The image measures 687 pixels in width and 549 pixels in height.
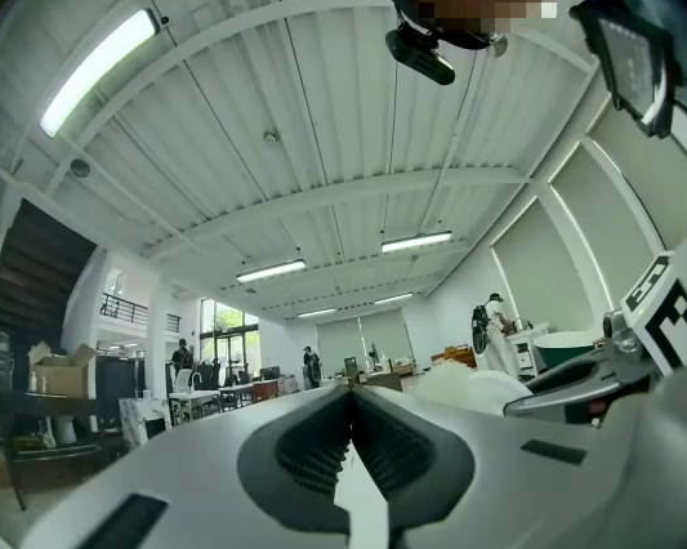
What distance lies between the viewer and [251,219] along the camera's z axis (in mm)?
2089

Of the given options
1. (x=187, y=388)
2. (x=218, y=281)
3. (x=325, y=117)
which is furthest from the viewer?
(x=218, y=281)

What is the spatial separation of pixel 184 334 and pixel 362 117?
6630 mm

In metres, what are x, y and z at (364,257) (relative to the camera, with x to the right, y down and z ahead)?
(0.405, -0.345, 3.822)

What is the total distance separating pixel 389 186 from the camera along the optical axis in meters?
2.027

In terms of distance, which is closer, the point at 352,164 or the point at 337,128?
the point at 337,128

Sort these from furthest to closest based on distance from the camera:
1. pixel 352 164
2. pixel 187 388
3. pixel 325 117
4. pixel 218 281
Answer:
1. pixel 218 281
2. pixel 187 388
3. pixel 352 164
4. pixel 325 117

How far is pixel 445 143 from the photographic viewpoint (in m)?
1.752

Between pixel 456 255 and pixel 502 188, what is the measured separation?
1997 mm

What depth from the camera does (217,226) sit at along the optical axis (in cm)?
212.9

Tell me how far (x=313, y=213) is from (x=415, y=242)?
1566 millimetres

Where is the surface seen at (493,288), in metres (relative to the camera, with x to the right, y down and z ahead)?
(3.077, 0.240, 3.427)

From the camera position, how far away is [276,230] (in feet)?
8.616

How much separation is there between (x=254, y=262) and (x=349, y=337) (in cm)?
323.1

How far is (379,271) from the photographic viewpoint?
4.351 metres

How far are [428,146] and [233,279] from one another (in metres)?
3.871

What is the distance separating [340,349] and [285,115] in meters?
5.041

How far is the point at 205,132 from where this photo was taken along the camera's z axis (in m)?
1.258

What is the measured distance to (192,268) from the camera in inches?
117.54

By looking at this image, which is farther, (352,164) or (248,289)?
(248,289)

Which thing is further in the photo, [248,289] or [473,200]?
[248,289]

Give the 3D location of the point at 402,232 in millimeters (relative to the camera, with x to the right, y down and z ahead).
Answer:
(1008, -724, 3231)

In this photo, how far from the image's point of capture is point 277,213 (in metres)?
2.100
